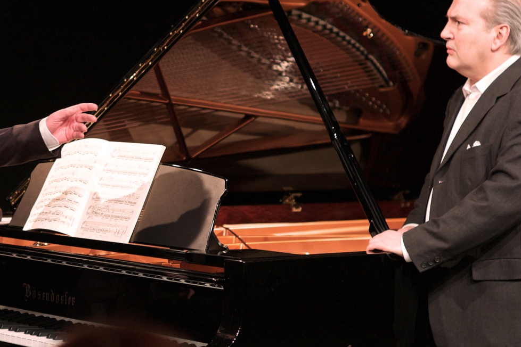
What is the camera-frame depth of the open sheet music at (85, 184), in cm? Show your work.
Edge pixels: (23, 229), (164, 147)
Physical span across the line of sight ~ 45.8 cm
Span in pixels = sqrt((164 - 23)**2 + (229 - 147)**2) = 163 px
Focal length ~ 1040 px
Depth = focal length * physical span / span in pixels = 1040 * 45.8 / 163 = 292.2 cm
